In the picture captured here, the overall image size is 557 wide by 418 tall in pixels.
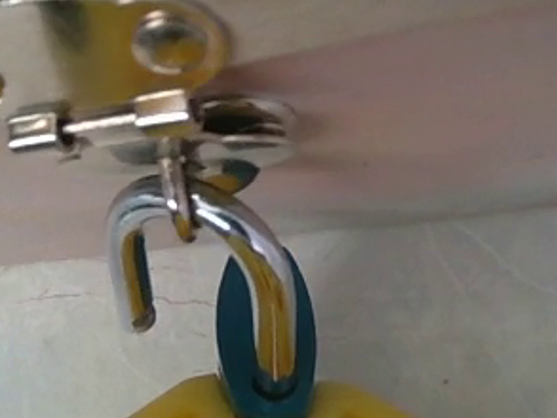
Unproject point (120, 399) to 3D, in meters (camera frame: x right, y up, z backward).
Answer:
(-0.026, -0.031, -0.124)

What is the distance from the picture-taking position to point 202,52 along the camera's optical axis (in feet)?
0.185

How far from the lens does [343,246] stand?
0.121 m

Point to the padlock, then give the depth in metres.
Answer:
(268,354), 0.080 metres

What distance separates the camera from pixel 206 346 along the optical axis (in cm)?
12.2

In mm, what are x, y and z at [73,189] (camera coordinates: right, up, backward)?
(-25, 3, -92)

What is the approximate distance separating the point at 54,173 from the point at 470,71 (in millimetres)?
48

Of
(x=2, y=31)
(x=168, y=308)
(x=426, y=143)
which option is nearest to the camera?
(x=2, y=31)

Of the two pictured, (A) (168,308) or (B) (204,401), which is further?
(A) (168,308)

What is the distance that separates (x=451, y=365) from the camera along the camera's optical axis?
0.112m

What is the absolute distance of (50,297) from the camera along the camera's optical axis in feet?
0.431

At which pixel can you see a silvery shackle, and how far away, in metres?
(230, 230), 0.074 metres

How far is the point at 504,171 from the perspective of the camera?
0.319 feet

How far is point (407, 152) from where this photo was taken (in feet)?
0.285

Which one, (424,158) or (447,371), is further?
(447,371)

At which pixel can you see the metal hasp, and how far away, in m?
(107, 97), 0.062 m

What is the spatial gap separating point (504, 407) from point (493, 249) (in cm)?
2.3

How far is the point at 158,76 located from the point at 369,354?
6.9cm

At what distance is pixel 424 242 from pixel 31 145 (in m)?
0.070

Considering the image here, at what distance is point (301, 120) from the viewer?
74mm
